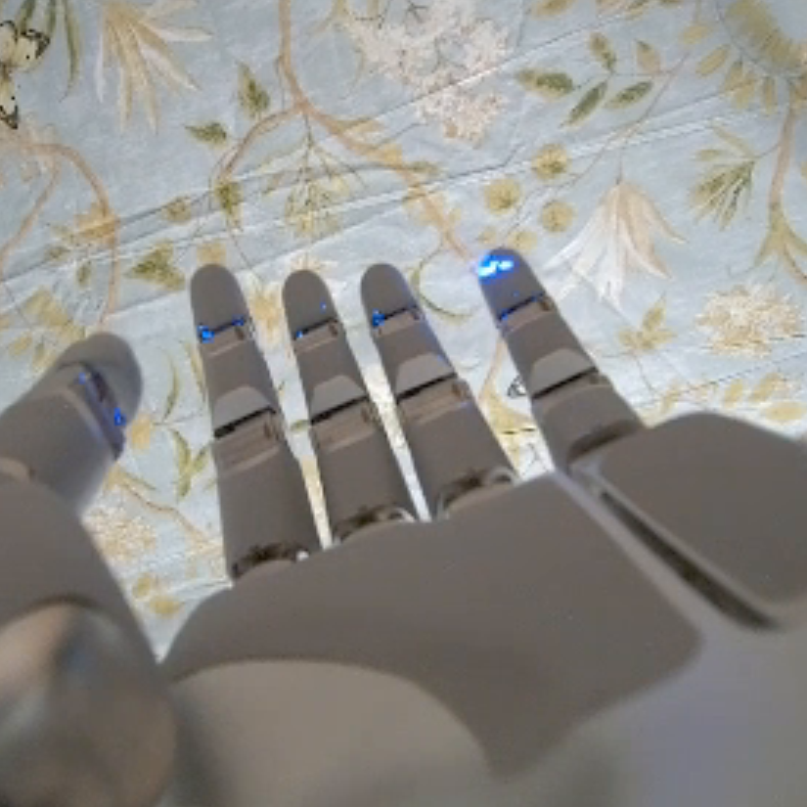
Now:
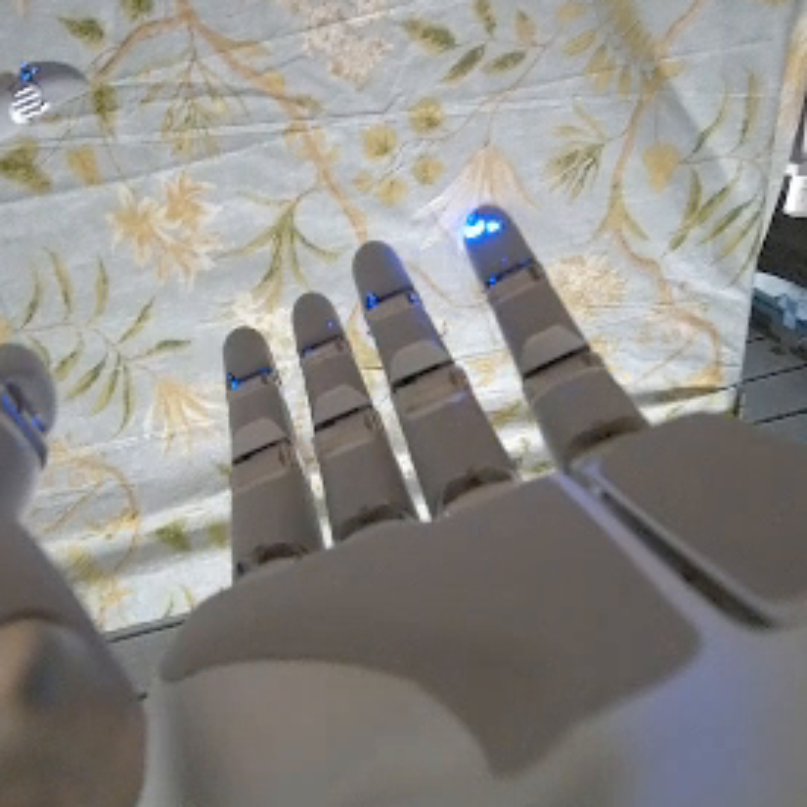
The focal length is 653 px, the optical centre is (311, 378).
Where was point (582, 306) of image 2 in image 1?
[749, 341]
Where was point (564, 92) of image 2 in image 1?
[701, 115]
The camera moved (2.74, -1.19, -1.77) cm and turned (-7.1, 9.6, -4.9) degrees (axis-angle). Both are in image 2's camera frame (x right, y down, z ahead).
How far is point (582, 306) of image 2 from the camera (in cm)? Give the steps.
In image 1: (749, 341)
Lens distortion: small
Without the rotation = (749, 341) rotated by (7.1, -9.6, 4.9) degrees = (614, 296)
Disparity in x = 614 - 582 = 32 px
Pixels from centre = 614 - 311 = 303 px
Depth = (focal length · move right - pixels from centre · move ahead) / disparity = (653 · 2.74 - 303 · (-1.77)) / 32 = (1789.22 - (-536.31)) / 32 = 2325.53 / 32 = 72.7 cm
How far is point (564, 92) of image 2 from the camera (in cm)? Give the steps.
In image 1: (701, 115)
Lens distortion: small, but non-square pixels can throw off triangulation
Estimated depth ≈ 62.6 cm
